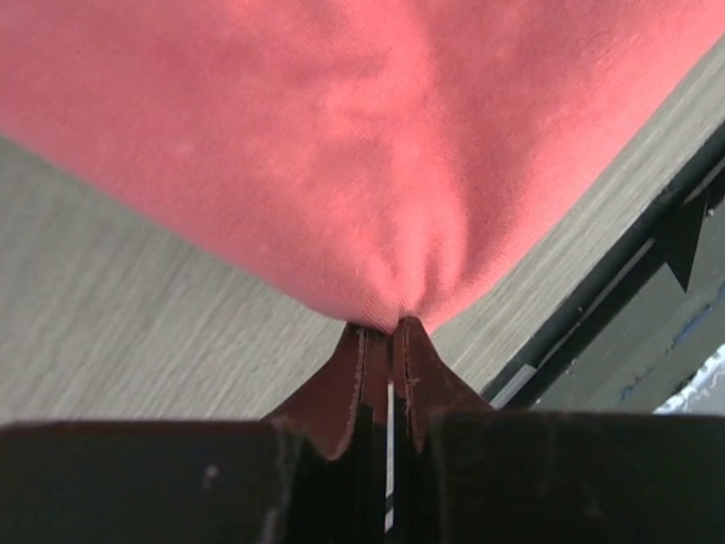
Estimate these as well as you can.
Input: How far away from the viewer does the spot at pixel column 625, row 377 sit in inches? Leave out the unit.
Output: 12.5
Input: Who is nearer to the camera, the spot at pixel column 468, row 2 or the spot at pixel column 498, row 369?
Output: spot at pixel column 468, row 2
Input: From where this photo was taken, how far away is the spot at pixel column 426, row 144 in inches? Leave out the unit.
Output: 6.7
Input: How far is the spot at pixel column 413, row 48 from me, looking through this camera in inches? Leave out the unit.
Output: 6.3
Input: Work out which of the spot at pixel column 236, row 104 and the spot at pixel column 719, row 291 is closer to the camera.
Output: spot at pixel column 236, row 104
